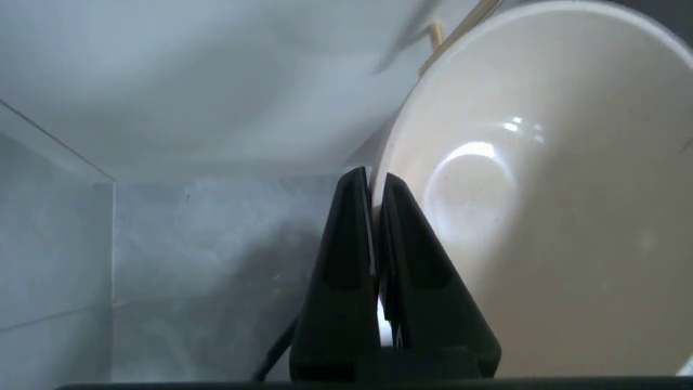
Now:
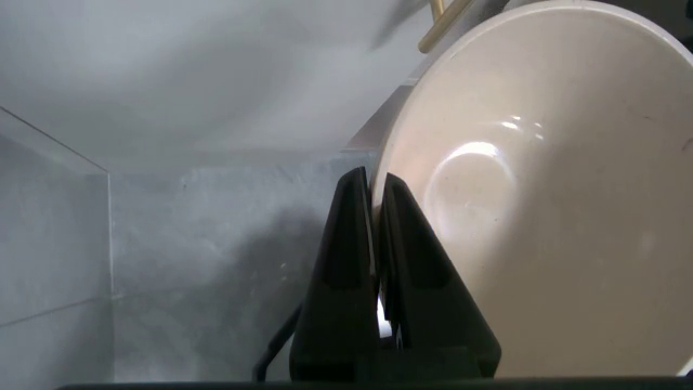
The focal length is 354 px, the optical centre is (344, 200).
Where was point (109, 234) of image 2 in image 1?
[112, 242]
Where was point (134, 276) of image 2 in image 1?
[135, 284]
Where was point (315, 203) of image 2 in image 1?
[314, 214]
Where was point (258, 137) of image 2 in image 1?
[261, 149]
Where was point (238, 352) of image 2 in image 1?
[235, 362]
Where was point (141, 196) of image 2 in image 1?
[144, 205]
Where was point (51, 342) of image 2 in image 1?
[52, 347]
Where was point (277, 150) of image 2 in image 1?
[280, 162]
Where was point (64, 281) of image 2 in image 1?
[67, 286]
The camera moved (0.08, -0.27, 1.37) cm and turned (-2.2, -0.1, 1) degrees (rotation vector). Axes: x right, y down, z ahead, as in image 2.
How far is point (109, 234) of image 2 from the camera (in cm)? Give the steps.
Same point in image 1: (112, 242)
Lens distortion: small
Corrected for the turn = (112, 242) rotated by (2.2, 0.1, -1) degrees = (114, 232)
Disparity in x = 114 - 109 = 5 px, too small to triangulate
Depth by eye ≈ 66.7 cm
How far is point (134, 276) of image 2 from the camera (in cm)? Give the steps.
Same point in image 1: (135, 284)
Lens distortion: small
Corrected for the turn = (135, 284) rotated by (2.2, 0.1, -1) degrees = (139, 273)
Disparity in x = 139 - 134 = 5 px, too small to triangulate
Depth by eye ≈ 67.3 cm
